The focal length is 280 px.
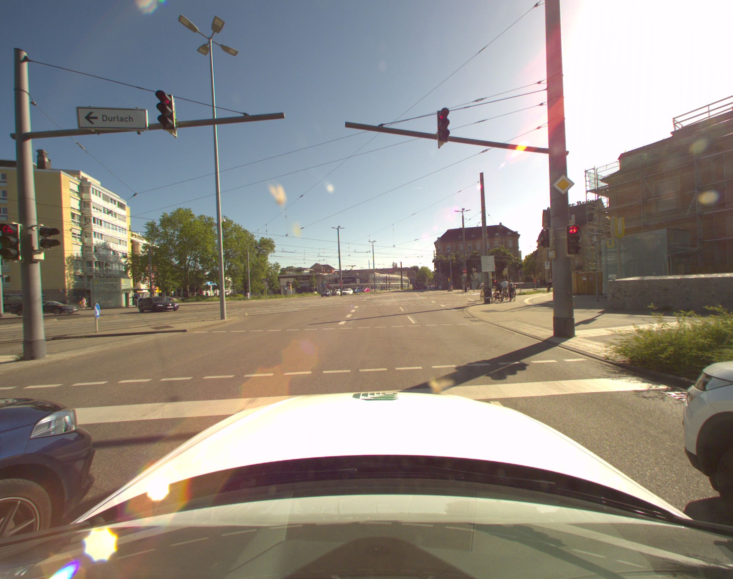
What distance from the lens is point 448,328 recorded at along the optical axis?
33.5 feet

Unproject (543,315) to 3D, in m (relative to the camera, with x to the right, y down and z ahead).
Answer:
(7.95, 1.17, 12.19)

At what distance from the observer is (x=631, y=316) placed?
10.1 meters

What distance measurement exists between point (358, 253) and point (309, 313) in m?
16.1

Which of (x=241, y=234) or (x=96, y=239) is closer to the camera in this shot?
(x=96, y=239)

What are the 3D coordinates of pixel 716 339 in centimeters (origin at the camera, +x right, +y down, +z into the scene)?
(577, 82, 443)

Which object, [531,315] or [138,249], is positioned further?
[138,249]

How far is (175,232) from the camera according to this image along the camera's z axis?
57.9 meters

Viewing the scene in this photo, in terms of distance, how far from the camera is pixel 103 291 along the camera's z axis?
3958 cm

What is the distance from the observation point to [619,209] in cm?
2537

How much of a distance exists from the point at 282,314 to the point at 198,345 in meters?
9.69

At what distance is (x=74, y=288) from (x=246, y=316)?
176ft

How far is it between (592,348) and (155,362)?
9902mm

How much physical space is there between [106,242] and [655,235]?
80121 millimetres

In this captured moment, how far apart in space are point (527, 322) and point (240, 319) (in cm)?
1359

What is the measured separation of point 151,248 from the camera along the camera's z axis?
2239 inches

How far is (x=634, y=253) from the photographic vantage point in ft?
58.7

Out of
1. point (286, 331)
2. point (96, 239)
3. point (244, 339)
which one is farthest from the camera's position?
point (96, 239)

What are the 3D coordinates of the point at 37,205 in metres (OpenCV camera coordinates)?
(-7.91, -1.99, 6.76)

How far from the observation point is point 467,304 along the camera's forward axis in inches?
849

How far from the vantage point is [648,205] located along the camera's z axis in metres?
23.6

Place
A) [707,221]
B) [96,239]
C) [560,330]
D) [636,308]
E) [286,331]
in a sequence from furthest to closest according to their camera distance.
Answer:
[96,239]
[707,221]
[636,308]
[286,331]
[560,330]

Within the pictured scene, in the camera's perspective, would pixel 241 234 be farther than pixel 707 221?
Yes
